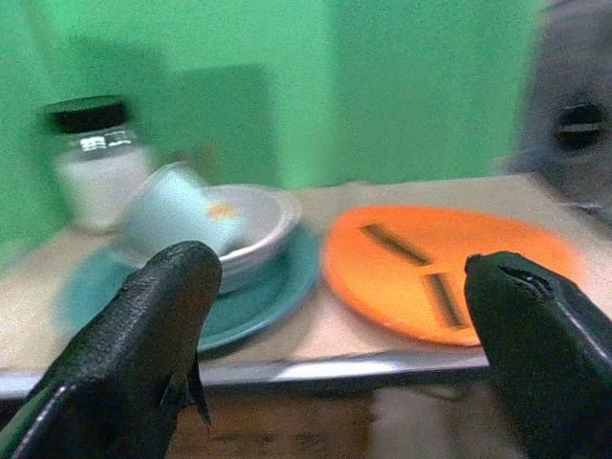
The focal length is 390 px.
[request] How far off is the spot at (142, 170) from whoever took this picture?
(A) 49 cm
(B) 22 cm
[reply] (A) 49 cm
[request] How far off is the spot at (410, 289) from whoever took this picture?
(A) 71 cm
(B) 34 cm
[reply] (B) 34 cm
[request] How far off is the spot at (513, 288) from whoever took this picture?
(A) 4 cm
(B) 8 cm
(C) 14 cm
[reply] (B) 8 cm
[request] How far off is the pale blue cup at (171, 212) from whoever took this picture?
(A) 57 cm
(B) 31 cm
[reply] (B) 31 cm
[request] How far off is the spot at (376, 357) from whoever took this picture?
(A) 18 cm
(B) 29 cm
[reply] (B) 29 cm
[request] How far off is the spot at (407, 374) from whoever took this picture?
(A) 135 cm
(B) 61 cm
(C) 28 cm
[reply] (C) 28 cm
